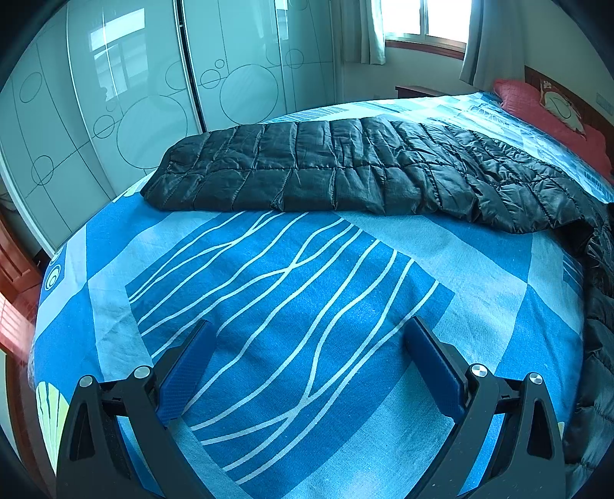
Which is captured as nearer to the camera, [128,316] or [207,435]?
[207,435]

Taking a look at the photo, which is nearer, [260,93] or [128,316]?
[128,316]

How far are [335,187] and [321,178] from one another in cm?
1.4

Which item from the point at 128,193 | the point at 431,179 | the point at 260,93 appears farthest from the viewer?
the point at 260,93

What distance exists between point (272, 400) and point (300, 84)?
86.21 inches

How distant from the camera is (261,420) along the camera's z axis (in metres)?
0.077

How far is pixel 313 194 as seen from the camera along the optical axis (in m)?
0.159

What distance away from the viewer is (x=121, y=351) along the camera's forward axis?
3.68 inches

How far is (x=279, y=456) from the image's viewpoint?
0.217 ft

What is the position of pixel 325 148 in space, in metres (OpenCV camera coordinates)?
(0.013, -0.094, 0.189)

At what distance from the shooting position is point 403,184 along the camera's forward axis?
15.4 centimetres

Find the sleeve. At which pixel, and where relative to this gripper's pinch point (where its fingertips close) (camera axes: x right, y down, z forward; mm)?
(307, 173), offset (-2, -98, 41)

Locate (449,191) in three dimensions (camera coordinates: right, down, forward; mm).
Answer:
(101, -47, 144)

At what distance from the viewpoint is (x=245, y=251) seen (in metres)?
0.140

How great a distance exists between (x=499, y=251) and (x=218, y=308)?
185mm

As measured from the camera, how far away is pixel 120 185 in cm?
115.2

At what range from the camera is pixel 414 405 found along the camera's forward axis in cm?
7.7

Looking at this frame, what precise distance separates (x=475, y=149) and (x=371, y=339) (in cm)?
24.2
